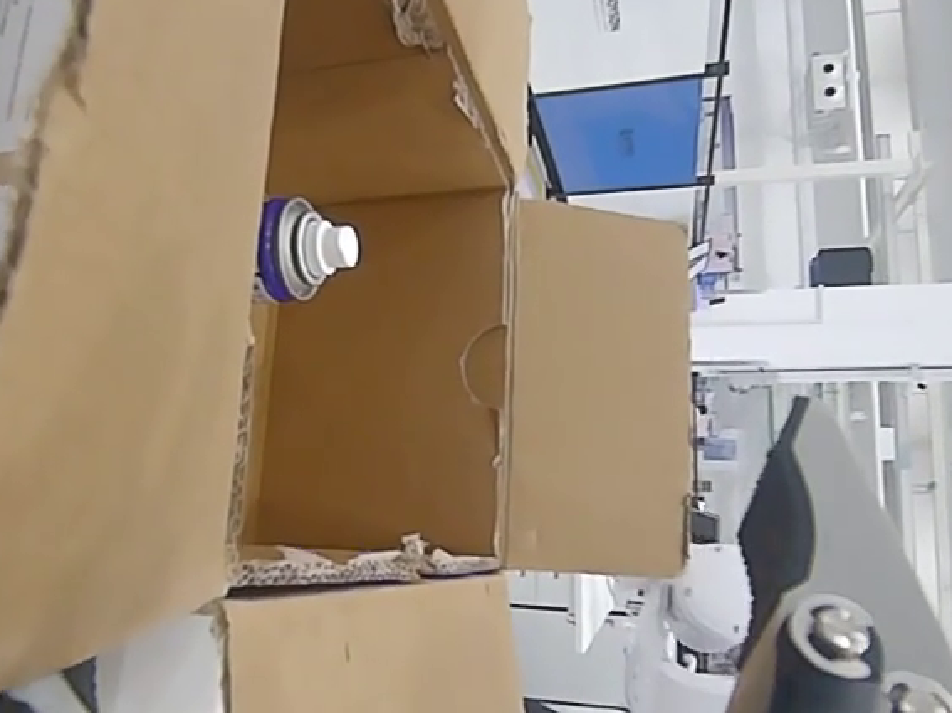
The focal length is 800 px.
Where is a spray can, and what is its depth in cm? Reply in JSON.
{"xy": [303, 257], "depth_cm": 34.7}
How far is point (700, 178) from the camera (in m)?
4.825
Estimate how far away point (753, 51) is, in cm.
573.3
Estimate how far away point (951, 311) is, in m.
5.132
